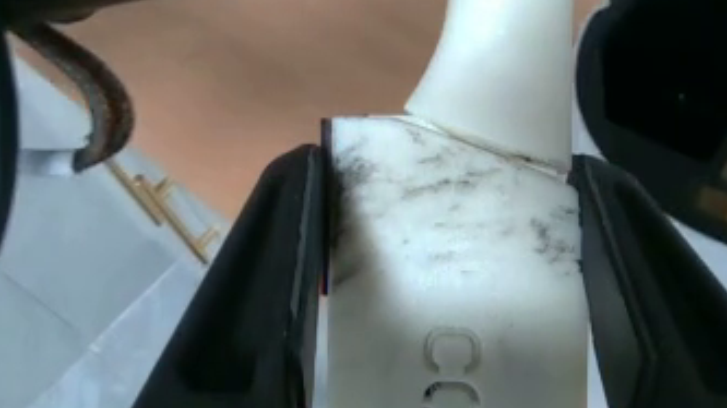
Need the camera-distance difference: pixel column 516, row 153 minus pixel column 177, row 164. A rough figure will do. -43 cm
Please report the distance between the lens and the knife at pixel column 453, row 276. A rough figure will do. 12 cm
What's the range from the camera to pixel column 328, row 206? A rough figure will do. 13 cm
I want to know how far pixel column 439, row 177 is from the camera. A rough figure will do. 13 cm
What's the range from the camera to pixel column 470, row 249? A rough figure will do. 12 cm
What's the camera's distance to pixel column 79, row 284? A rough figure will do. 125 cm
